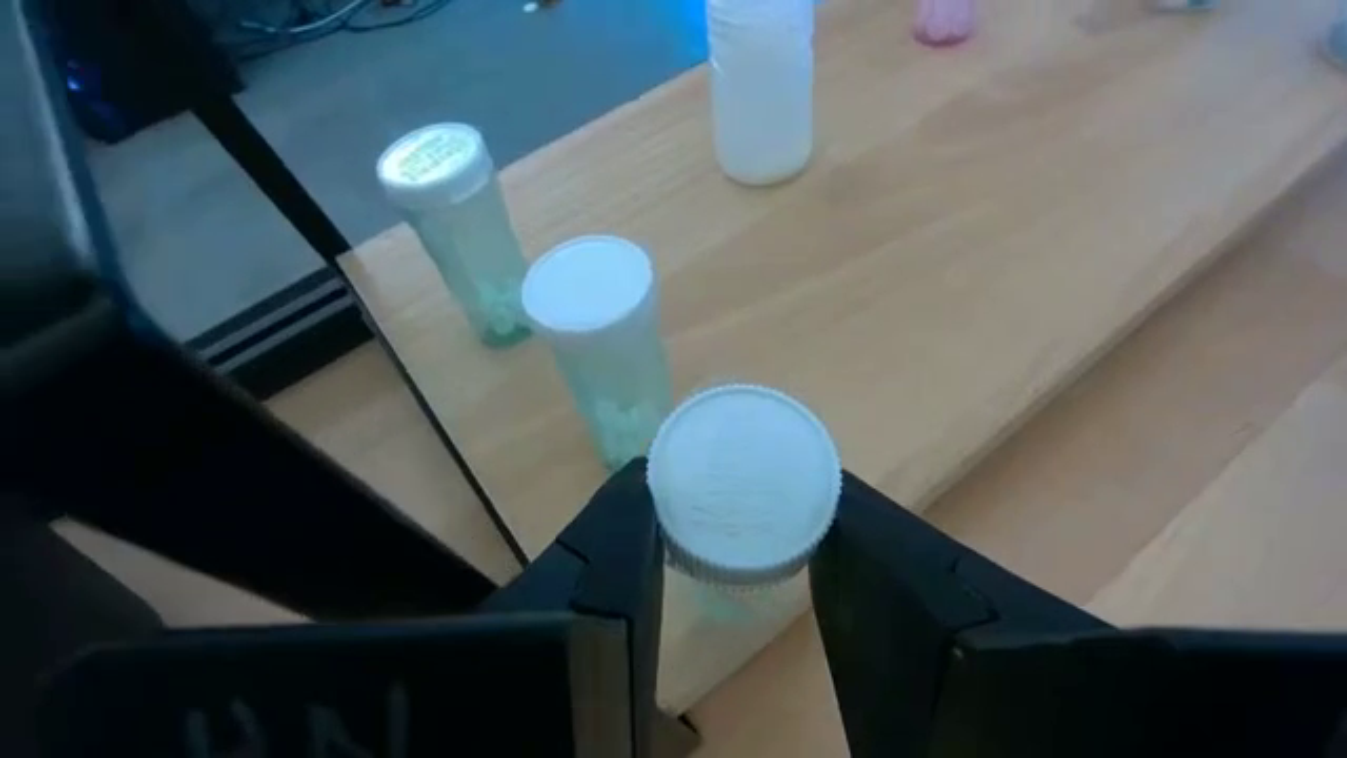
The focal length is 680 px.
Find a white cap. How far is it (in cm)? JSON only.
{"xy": [746, 466], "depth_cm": 9.4}
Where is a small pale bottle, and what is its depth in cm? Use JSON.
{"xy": [436, 169], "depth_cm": 16.6}
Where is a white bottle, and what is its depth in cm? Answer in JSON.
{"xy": [754, 129], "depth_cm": 22.5}
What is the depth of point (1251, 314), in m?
0.234
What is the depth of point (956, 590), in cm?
6.5
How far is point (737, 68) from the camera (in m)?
0.211
